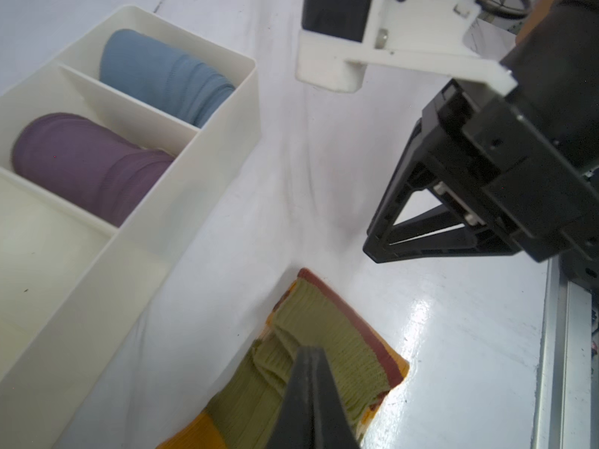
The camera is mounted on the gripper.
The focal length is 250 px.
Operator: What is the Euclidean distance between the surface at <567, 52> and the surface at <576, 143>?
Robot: 30 millimetres.
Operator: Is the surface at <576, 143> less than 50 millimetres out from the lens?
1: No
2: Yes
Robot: 1
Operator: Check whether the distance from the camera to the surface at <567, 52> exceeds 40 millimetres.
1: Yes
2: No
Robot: 1
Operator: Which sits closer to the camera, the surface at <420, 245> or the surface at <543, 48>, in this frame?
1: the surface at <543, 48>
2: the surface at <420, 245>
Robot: 1
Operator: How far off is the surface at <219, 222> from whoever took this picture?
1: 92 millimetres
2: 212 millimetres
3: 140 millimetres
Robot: 2
